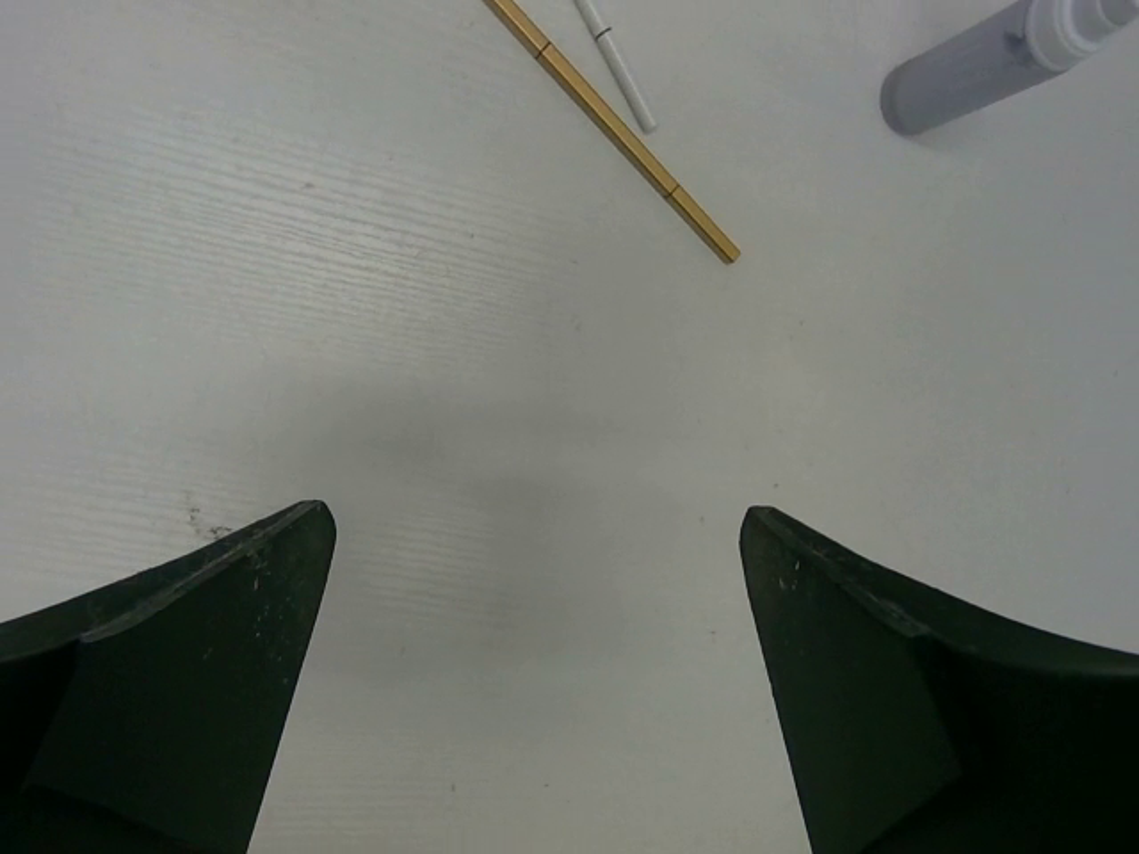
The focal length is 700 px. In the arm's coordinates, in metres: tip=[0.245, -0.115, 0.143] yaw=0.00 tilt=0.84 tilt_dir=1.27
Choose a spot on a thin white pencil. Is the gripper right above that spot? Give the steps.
Thin white pencil: pixel (602, 34)
Where the gripper would land: (444, 450)
Gap right in the image ≈ 0.061 m
Gap up in the image ≈ 0.162 m
Image right, in the arm's axes = (cos(yaw), sin(yaw)) = (cos(0.00), sin(0.00)) = (1.000, 0.000)
Image up, in the arm's axes = (-sin(yaw), cos(yaw)) = (0.000, 1.000)
Move = gap right × image right + gap up × image up = 0.061 × (1.000, 0.000) + 0.162 × (0.000, 1.000) = (0.061, 0.162) m
New position = tip + move = (0.245, -0.115) + (0.061, 0.162) = (0.306, 0.047) m
Distance to move = √(0.061² + 0.162²) = 0.173 m
Lined up (within 0.02 m)? 0.173 ≥ 0.02, so no
